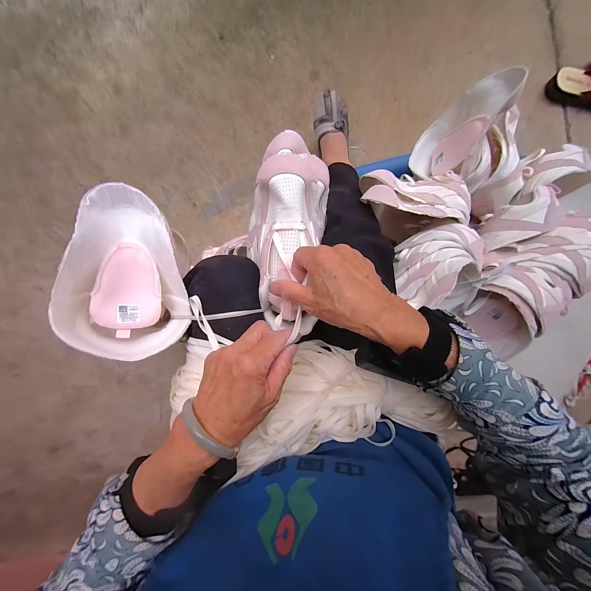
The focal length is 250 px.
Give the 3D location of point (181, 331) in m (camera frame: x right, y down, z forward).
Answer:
(-0.156, 0.049, 0.339)

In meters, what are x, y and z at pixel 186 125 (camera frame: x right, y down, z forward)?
(-0.313, -0.490, 0.715)

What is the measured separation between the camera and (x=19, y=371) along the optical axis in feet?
2.451

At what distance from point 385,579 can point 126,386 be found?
2.690 ft

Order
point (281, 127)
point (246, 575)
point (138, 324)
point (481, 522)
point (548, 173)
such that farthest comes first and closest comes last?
point (281, 127) → point (548, 173) → point (138, 324) → point (481, 522) → point (246, 575)

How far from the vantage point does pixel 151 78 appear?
72.1cm

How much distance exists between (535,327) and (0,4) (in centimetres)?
157.1

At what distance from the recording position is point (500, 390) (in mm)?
199

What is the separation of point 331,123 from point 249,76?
0.333 metres

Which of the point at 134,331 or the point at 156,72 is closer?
the point at 134,331

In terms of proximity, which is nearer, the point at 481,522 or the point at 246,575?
the point at 246,575

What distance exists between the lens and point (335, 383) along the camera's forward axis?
306 millimetres

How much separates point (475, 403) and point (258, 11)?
41.86 inches

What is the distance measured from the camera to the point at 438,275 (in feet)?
1.261

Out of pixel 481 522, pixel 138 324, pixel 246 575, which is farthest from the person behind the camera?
pixel 138 324

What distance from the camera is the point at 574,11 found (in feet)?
2.515

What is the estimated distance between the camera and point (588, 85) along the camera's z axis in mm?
701

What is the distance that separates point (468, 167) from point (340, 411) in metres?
0.481

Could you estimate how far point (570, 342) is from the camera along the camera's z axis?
0.753 m

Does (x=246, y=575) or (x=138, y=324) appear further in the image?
(x=138, y=324)

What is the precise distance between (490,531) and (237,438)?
230 mm

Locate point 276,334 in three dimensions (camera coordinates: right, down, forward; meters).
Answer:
(-0.019, 0.039, 0.249)

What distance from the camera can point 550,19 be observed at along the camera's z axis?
722 mm
